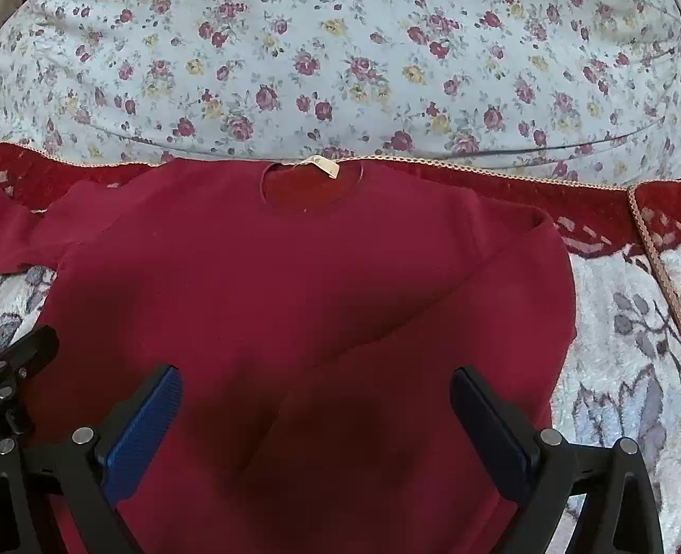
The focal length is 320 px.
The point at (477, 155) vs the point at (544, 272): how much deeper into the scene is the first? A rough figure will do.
Around 16 cm, I think.

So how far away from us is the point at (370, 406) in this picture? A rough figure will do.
Approximately 15 cm.

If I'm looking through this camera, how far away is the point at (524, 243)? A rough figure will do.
21 cm or so.

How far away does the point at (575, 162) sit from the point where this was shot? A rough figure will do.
Approximately 33 cm.

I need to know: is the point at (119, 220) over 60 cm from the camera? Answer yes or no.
no

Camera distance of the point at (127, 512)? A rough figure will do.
About 11 cm from the camera.

